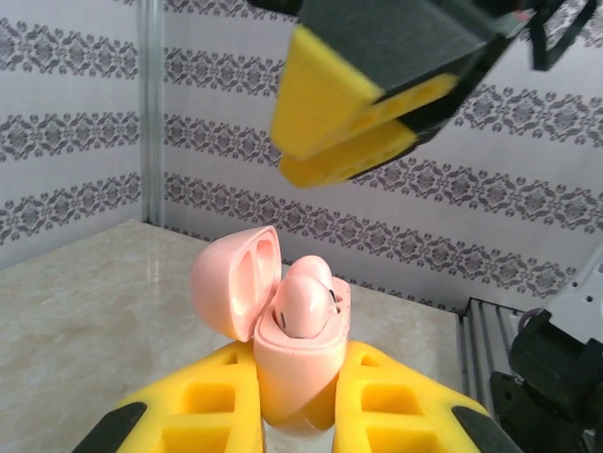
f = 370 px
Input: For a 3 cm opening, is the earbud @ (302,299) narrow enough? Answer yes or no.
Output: Yes.
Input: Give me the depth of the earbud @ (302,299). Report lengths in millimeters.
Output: 76 mm.
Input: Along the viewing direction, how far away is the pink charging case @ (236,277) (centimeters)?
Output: 8.0 cm.
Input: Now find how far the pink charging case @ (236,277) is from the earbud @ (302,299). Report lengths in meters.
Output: 0.015 m.
